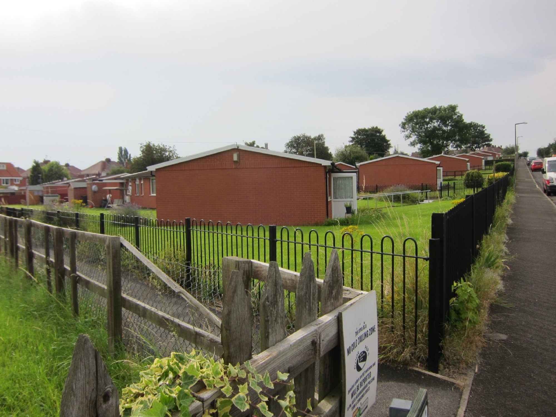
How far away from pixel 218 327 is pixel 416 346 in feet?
6.44

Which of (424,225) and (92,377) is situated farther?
(424,225)

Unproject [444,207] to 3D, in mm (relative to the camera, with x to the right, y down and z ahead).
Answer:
(7930, -60, 20578)

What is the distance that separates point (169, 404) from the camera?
137cm

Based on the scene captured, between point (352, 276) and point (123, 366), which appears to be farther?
point (352, 276)

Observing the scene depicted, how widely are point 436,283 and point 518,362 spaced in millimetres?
1191

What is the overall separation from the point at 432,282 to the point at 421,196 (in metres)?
29.0

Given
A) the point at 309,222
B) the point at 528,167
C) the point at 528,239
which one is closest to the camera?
the point at 528,239

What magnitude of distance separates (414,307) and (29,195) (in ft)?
187

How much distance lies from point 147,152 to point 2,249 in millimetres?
51936

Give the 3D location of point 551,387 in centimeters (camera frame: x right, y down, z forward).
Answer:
(233, 153, 368)

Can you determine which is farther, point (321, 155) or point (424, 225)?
point (321, 155)

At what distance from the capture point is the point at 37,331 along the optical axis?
167 inches

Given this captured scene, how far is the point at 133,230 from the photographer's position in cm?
912

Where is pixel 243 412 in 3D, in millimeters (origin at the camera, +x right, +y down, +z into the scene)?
(-120, 719, 1523)

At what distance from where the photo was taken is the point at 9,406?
301cm

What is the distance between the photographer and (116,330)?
3.71 meters

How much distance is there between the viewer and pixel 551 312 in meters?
5.46

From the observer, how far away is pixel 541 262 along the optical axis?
8055 millimetres

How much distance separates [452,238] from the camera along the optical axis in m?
4.52

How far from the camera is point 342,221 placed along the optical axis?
20.1 metres

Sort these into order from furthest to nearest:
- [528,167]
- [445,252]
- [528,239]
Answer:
1. [528,167]
2. [528,239]
3. [445,252]

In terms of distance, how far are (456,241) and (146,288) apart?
4311 millimetres
